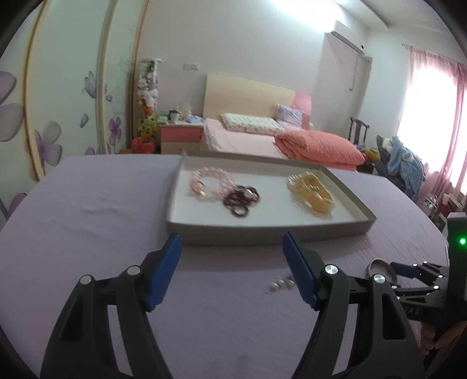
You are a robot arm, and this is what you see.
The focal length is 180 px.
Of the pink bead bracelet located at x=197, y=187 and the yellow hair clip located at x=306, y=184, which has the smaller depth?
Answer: pink bead bracelet
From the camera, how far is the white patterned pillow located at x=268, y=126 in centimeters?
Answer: 185.5
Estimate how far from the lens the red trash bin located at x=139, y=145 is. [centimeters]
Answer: 163.4
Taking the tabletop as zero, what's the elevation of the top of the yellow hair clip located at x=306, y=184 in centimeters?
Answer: 3.5
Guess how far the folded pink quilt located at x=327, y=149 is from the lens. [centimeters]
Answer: 121.4
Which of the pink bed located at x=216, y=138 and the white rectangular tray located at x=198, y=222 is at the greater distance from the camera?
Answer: pink bed
